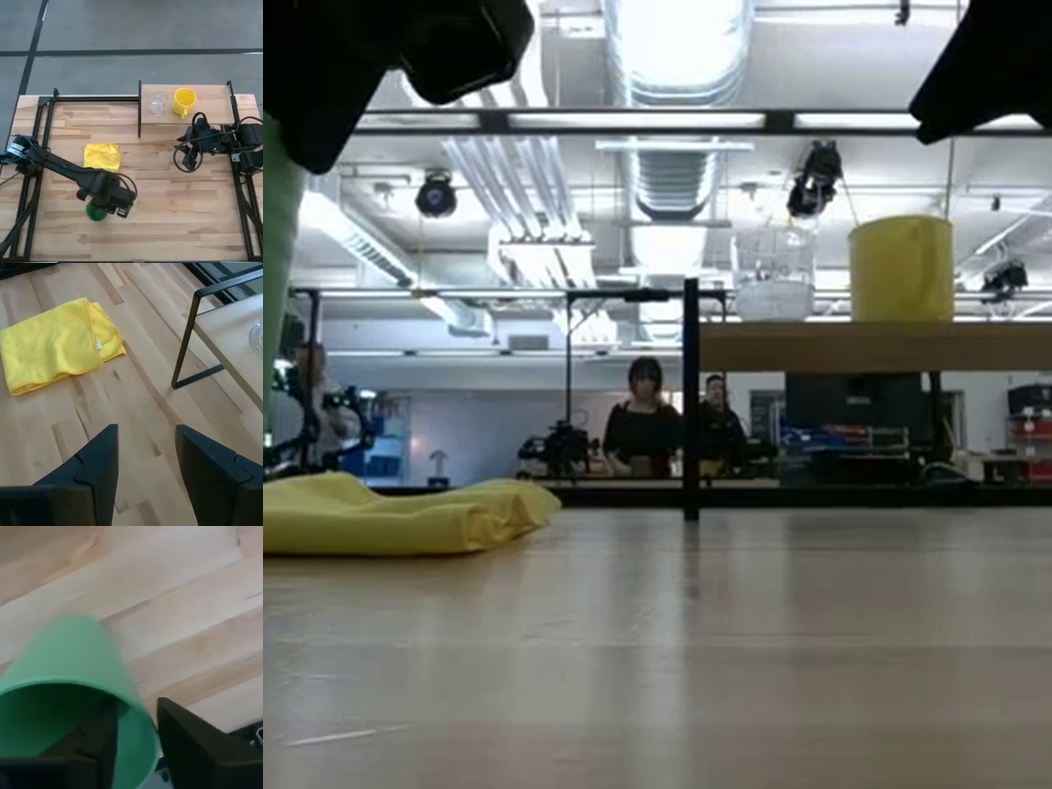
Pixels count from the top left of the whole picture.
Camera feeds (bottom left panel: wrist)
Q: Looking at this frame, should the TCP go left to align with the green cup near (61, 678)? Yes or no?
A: yes
